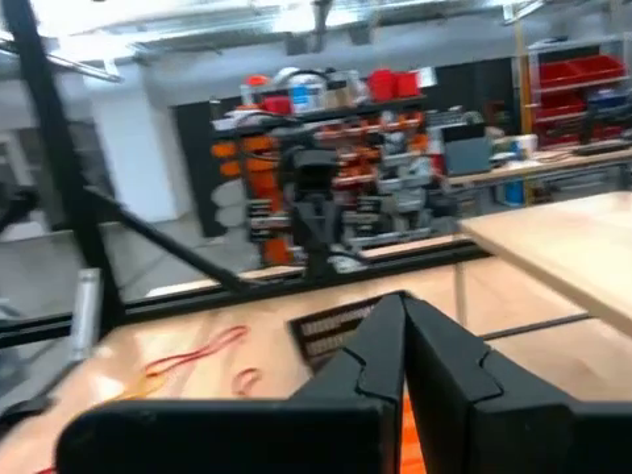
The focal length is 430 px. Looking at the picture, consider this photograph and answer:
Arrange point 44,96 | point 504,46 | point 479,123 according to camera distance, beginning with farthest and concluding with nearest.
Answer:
1. point 504,46
2. point 479,123
3. point 44,96

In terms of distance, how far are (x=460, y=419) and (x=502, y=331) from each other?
477 millimetres

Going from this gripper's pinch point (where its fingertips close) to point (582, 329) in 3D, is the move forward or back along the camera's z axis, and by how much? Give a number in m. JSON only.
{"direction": "forward", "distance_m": 0.343}

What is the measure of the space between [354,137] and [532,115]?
6.982 ft

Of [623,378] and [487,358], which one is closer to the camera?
[487,358]

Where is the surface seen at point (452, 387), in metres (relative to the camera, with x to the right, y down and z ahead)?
(0.020, 0.022, 0.061)

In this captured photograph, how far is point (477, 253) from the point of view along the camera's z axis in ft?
2.39

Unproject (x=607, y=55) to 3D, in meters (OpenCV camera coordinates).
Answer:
(2.479, -1.544, 3.382)

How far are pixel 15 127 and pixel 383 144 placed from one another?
302.6 cm

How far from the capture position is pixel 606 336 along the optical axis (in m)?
0.43

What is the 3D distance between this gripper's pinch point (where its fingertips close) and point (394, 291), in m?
0.55

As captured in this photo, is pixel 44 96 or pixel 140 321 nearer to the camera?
pixel 44 96

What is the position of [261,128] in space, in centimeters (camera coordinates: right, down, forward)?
(-29.3, -59.8, 239.8)

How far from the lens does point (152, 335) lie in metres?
0.69

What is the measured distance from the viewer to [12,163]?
11.666 ft

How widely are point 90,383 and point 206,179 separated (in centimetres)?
311.0

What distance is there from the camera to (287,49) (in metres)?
3.56

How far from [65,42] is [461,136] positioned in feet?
10.77

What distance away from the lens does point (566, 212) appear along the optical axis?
38.9 cm

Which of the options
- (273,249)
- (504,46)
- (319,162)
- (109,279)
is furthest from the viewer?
(504,46)

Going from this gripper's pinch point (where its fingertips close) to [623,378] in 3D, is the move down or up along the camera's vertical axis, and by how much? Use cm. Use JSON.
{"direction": "down", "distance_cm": 11.1}

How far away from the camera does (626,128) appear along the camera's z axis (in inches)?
88.89

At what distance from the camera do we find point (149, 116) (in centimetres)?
367.7

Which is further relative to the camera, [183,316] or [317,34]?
[317,34]

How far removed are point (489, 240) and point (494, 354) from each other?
1.056 ft

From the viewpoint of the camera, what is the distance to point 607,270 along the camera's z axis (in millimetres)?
252

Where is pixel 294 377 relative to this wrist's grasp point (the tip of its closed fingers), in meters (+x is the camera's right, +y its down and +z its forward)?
(-0.045, 0.140, 0.380)
